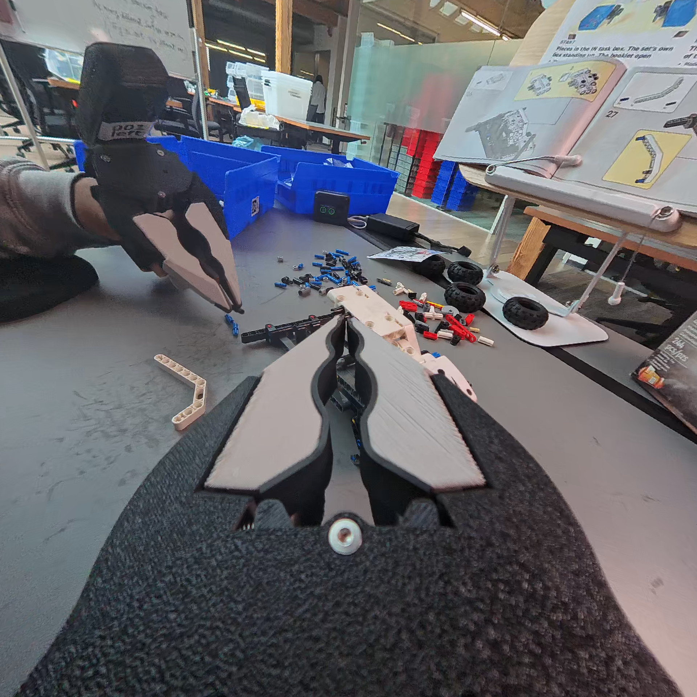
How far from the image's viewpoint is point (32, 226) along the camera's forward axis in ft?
0.89

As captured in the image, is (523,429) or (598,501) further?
(523,429)

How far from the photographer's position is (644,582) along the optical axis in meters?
0.17

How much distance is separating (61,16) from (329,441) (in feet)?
8.70

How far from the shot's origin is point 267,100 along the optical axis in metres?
3.80

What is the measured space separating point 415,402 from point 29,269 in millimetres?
401

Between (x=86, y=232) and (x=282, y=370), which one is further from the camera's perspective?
(x=86, y=232)

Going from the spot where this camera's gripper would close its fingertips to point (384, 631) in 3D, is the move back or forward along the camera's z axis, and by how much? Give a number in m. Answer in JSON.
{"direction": "back", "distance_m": 0.111}

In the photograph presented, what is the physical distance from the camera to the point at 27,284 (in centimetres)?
27.3

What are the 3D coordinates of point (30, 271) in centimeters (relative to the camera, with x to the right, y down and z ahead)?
(-31.1, -7.5, 28.6)

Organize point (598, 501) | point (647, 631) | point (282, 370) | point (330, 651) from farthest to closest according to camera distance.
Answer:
point (598, 501) → point (647, 631) → point (282, 370) → point (330, 651)

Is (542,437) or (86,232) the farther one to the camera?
(86,232)

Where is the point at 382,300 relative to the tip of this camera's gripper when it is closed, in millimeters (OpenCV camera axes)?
(23, -19, 52)

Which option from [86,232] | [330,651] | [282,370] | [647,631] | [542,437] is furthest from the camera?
[86,232]

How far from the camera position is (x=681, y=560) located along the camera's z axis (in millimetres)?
187

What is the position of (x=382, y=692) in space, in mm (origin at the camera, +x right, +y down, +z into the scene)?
(4, 43, 37)

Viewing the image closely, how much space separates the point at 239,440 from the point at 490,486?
2.36 inches

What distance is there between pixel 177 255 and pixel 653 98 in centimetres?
50.0

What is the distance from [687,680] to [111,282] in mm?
525

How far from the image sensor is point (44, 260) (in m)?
0.30

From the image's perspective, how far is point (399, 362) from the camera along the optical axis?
10.2 cm

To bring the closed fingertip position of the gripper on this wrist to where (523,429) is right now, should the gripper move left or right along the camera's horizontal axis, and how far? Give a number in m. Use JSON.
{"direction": "right", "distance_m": 0.152}

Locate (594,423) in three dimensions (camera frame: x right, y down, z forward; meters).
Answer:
(0.231, 0.071, 0.275)

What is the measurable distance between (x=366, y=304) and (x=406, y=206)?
480.3cm

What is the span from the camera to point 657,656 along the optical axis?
14.7 cm

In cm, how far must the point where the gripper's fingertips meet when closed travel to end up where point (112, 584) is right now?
12.3

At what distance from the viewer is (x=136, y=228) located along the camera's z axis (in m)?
0.24
